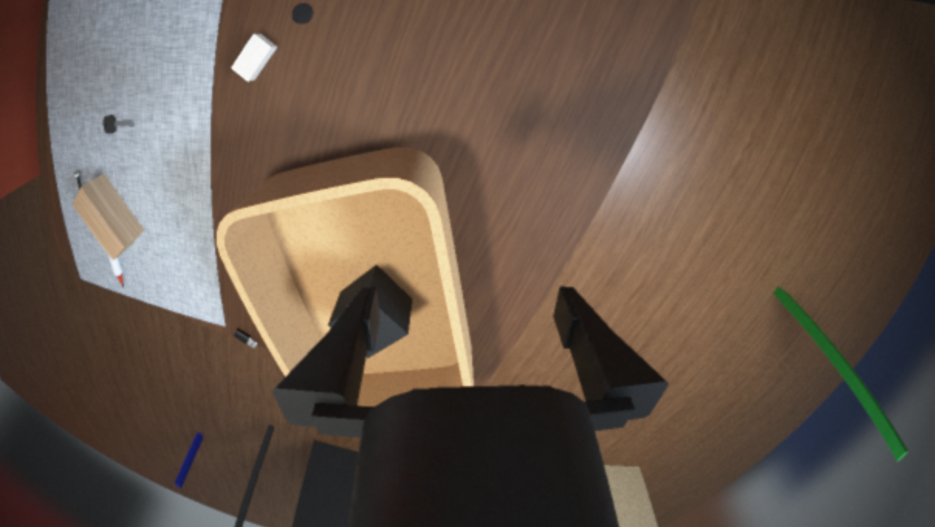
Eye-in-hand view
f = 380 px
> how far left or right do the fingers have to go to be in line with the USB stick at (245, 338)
10.3 in left
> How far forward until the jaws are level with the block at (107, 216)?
6.4 in
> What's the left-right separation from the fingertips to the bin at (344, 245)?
4.3 in left
